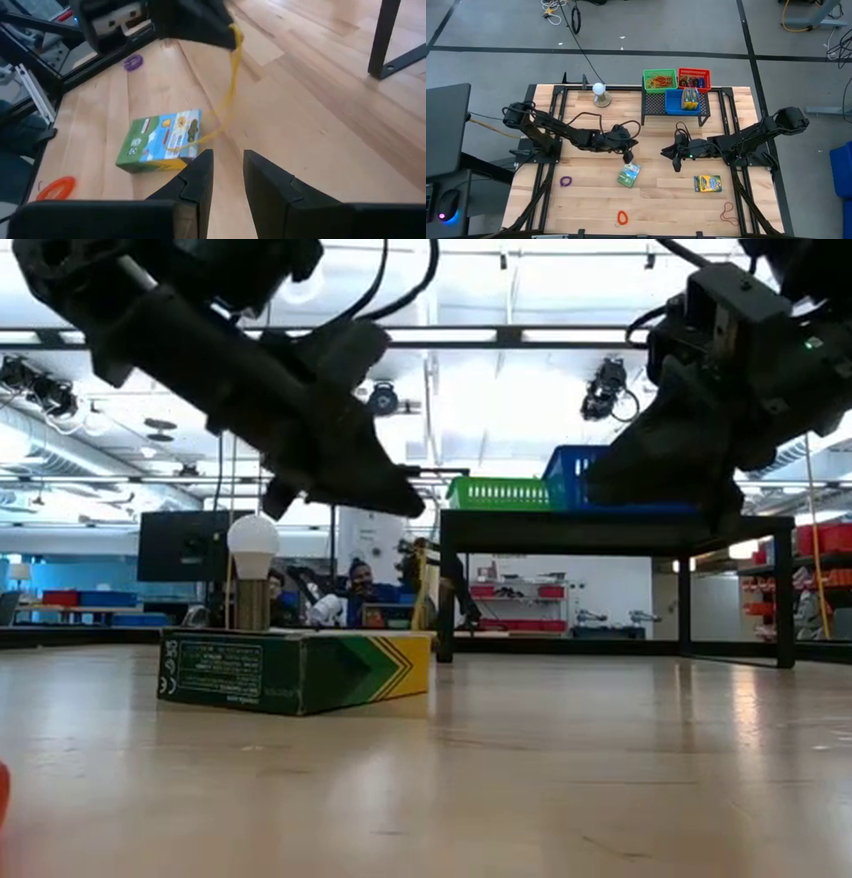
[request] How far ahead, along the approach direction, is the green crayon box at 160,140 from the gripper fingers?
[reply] 14.9 cm
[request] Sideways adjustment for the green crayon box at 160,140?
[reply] 7.5 cm to the left
